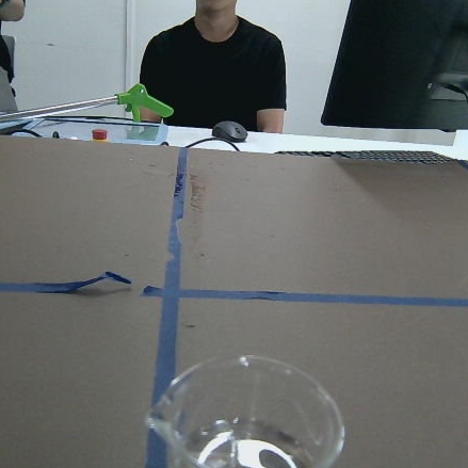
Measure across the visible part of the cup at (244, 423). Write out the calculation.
Physical span ≈ 8.5 cm
Edges: (147, 423), (341, 423)
Span in pixels = 341 − 147 = 194 px
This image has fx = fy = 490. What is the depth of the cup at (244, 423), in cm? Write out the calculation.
Depth = focal length × physical span ÷ span in pixels = 490 × 8.5 ÷ 194 = 21.5 cm
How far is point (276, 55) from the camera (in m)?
1.551
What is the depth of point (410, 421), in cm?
22.6
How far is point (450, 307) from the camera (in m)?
0.329
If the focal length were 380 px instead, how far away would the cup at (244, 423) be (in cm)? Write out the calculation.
Depth = focal length × physical span ÷ span in pixels = 380 × 8.5 ÷ 194 = 16.6 cm
